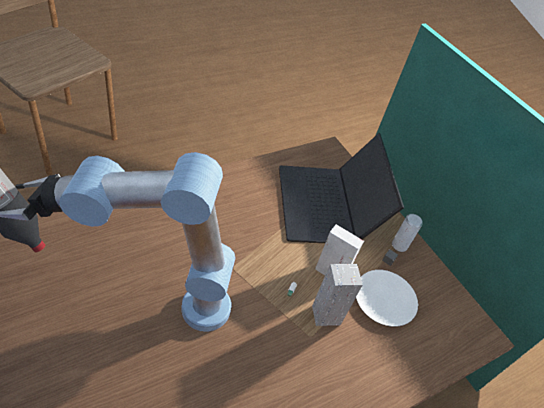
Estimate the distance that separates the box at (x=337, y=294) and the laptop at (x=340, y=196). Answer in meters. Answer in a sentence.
In the real scene, the box at (x=337, y=294) and the laptop at (x=340, y=196) are separated by 0.52m, point to point.
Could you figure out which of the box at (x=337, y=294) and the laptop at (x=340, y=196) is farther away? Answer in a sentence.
Of the box at (x=337, y=294) and the laptop at (x=340, y=196), the one farther from the camera is the laptop.
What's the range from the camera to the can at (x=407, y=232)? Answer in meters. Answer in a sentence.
Looking through the camera, the can at (x=407, y=232) is about 1.50m away.
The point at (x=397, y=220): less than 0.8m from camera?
Nope
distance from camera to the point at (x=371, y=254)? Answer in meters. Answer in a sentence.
The camera sees the point at (x=371, y=254) at a depth of 1.55m.
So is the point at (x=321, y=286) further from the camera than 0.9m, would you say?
Yep
